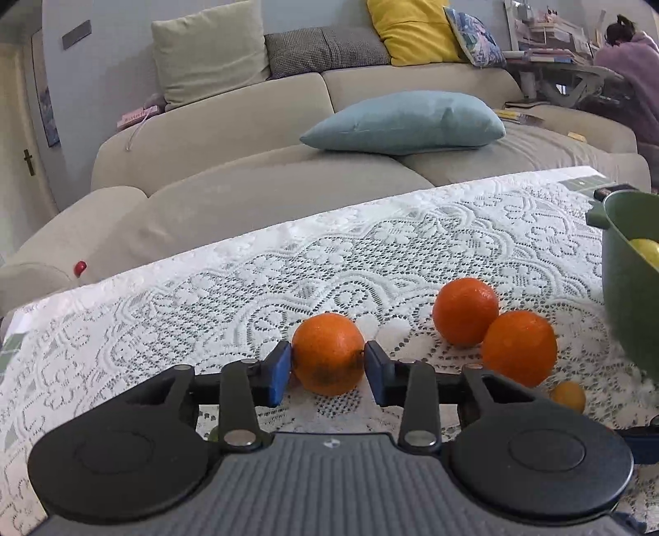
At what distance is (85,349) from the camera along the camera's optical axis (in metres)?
0.246

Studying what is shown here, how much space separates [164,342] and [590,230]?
1.560 feet

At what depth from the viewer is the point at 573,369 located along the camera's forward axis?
14.4 centimetres

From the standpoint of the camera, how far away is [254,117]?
96.9cm

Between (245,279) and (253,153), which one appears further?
(253,153)

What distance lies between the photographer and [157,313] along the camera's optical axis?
11.07 inches

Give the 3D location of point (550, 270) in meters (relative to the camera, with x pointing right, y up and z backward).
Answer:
(0.200, 0.005, -0.228)

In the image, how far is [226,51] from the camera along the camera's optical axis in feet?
2.926

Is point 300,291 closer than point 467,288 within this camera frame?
No

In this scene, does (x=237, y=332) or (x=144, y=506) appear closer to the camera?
(x=144, y=506)

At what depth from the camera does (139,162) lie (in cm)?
92.0

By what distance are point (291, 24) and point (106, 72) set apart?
841 millimetres

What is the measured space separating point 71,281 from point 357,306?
1.970 feet

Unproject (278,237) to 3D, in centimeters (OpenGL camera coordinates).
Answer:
(-6.5, 4.7, -37.2)

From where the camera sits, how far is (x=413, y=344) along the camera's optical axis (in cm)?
19.7

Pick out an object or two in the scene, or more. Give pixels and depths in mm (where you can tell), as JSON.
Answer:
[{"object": "lace-covered table", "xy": [206, 313]}, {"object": "orange", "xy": [328, 354], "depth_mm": 145}, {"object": "beige sofa", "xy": [246, 177], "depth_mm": 619}]

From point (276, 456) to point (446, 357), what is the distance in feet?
0.503

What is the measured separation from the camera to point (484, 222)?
0.320 m
